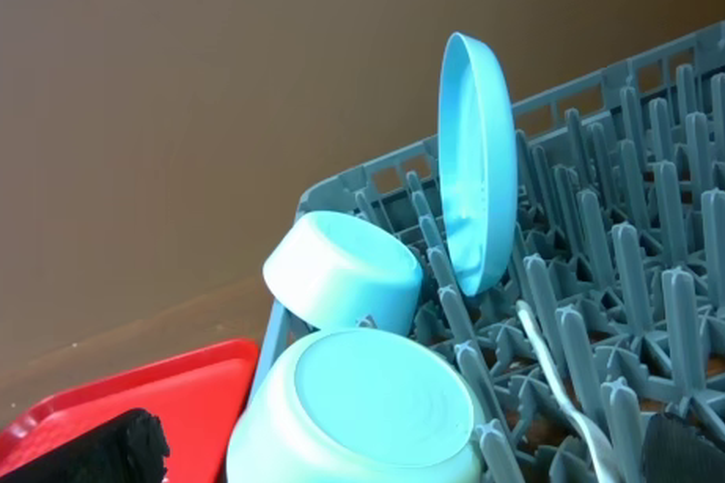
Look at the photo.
(1) In the wrist view, how should the gripper be shifted to sit in line with the pale blue plate located at (463, 106)?
A. right 5 cm, up 0 cm
B. left 5 cm, up 0 cm
Solution: A
(2) What is the depth gap between the gripper fingertips and the pale blue plate located at (463, 106), along the approach direction only?
A. 36 cm
B. 18 cm
C. 9 cm
Solution: A
(3) how much to nudge the hand left or right for the red tray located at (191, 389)
A. right 20 cm
B. left 20 cm
Solution: B
(4) depth of the red tray
A. 48 cm
B. 26 cm
C. 14 cm
D. 86 cm
Solution: A
